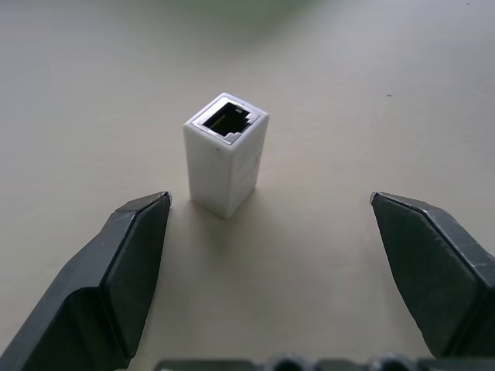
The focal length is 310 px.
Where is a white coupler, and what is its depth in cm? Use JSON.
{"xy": [226, 153], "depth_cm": 8.8}
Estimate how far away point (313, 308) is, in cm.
9.1
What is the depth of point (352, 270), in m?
0.099
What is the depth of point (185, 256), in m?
0.102
